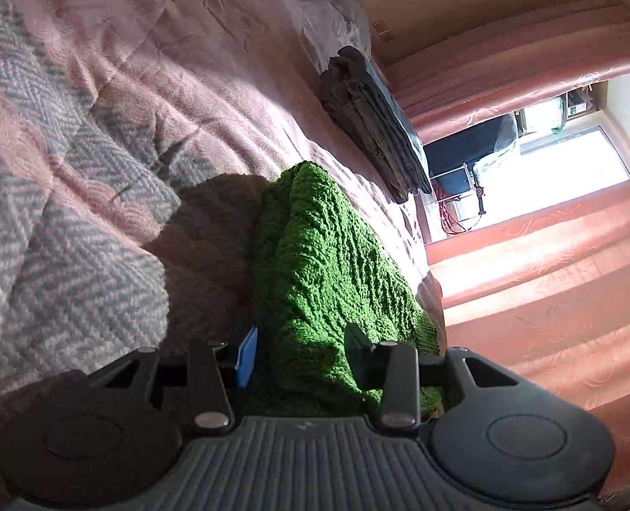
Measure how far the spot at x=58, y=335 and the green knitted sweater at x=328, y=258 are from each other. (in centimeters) 16.2 cm.
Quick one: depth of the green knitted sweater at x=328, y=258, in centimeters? 20.8 cm.
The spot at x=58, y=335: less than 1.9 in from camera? No.
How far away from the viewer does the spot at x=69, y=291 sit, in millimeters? 99 mm.
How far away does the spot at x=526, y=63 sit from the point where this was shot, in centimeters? 120.4 cm.
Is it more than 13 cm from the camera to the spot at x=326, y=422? No.
